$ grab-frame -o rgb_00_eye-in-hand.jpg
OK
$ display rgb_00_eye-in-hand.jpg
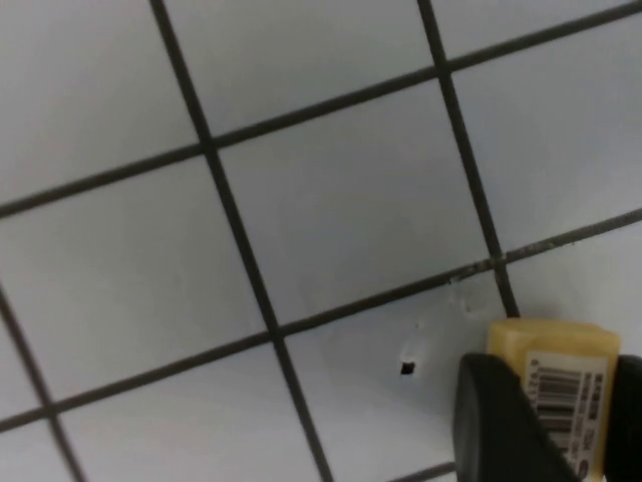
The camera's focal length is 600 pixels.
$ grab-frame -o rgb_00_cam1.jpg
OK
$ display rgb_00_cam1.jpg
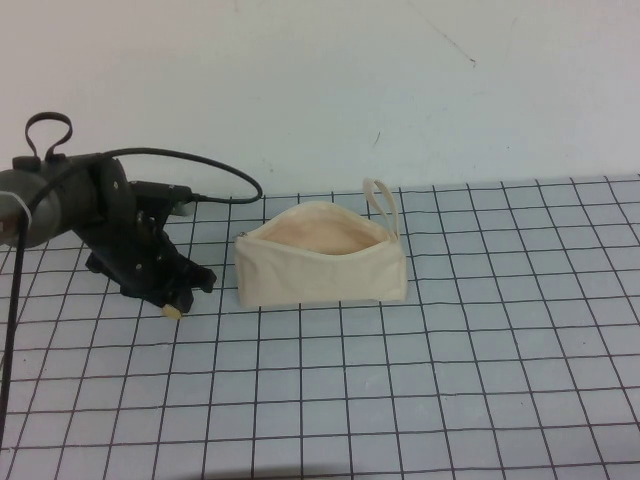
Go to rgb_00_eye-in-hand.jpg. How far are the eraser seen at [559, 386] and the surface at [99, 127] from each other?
The distance is about 9.9 cm.
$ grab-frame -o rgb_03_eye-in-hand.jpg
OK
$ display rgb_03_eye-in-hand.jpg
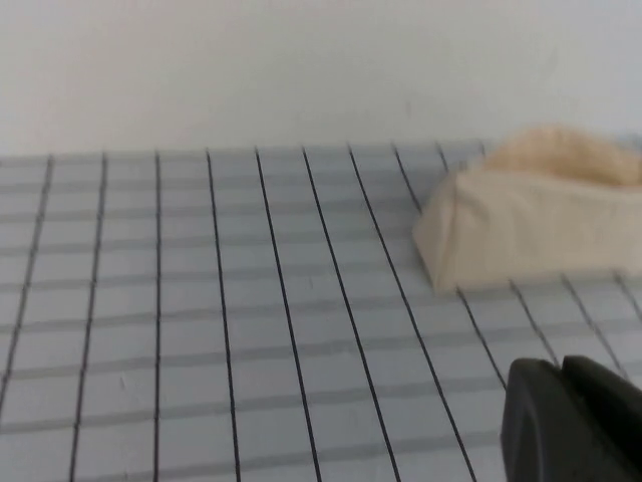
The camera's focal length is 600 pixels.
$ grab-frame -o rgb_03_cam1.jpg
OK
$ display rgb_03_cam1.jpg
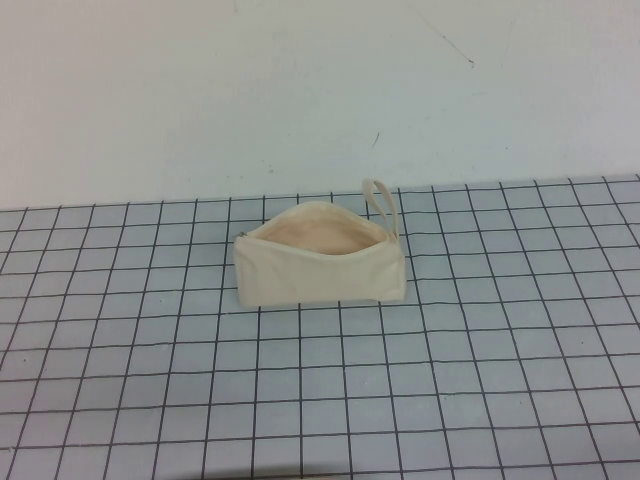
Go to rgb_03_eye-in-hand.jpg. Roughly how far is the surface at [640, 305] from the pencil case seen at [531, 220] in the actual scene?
11.4 cm
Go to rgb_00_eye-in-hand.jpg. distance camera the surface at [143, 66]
It's about 11.7 cm away.
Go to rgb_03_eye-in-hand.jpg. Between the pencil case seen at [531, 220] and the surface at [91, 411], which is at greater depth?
Looks like the pencil case seen at [531, 220].
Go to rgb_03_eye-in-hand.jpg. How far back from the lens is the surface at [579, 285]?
The surface at [579, 285] sits about 47.7 cm away.
